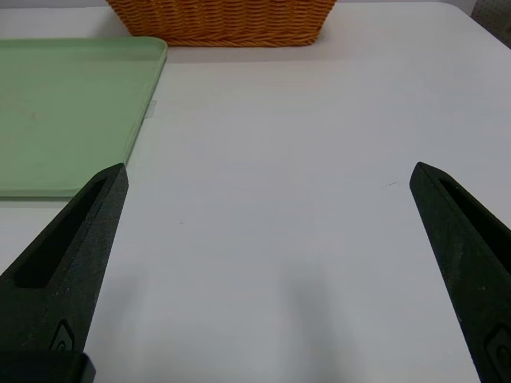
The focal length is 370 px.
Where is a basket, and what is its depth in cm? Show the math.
Position in the image: (201, 14)
Edges: (117, 14), (327, 14)
Size in the image = 327 - 117 = 210 px
True size ≈ 23.6 cm
Depth = focal length * true size / size in the image = 370 * 23.6 / 210 = 41.6 cm
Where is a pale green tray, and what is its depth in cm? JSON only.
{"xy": [4, 117], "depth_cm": 34.2}
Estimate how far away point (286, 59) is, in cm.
42.1
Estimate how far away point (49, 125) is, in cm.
33.0
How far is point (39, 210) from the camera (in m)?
0.258
